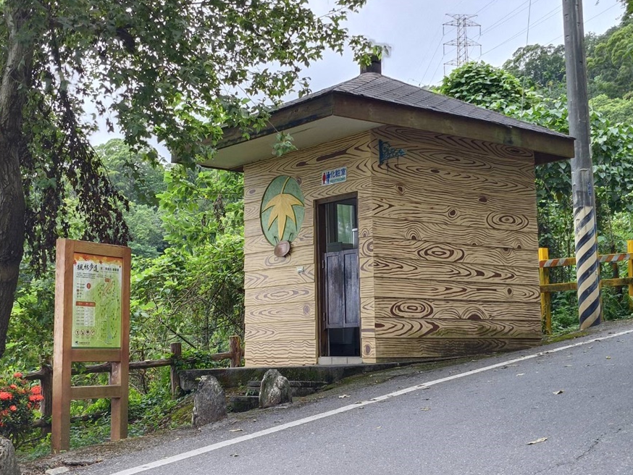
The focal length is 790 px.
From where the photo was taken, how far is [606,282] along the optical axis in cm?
1529

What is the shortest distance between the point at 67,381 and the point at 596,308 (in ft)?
29.4

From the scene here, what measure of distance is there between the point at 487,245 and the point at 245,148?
12.9 feet

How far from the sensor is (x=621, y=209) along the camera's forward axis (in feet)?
62.8

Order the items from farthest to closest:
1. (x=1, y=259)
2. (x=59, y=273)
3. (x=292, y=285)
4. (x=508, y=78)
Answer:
(x=508, y=78)
(x=292, y=285)
(x=1, y=259)
(x=59, y=273)

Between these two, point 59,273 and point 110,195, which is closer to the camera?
point 59,273

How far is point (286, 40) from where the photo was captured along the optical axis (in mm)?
10515

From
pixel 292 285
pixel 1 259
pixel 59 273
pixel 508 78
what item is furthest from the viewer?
pixel 508 78

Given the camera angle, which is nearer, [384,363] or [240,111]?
[240,111]

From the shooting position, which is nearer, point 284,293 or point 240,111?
point 240,111

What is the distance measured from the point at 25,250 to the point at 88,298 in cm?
465

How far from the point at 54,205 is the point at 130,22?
329 cm

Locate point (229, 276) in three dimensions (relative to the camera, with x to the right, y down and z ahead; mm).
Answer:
(-1728, 767, 15602)

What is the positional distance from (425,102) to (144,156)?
413cm

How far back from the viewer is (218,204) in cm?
1665

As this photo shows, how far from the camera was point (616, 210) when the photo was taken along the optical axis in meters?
19.0

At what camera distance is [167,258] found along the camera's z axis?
16.9 metres

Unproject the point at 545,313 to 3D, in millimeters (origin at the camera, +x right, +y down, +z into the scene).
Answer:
(4563, 1521, 15680)

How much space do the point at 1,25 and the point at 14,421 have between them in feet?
14.5

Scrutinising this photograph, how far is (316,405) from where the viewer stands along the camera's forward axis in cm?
847

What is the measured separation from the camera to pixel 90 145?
10.9 meters

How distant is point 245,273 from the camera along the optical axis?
12605 mm

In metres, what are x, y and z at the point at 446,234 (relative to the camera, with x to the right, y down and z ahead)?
(1.89, -0.04, 11.42)
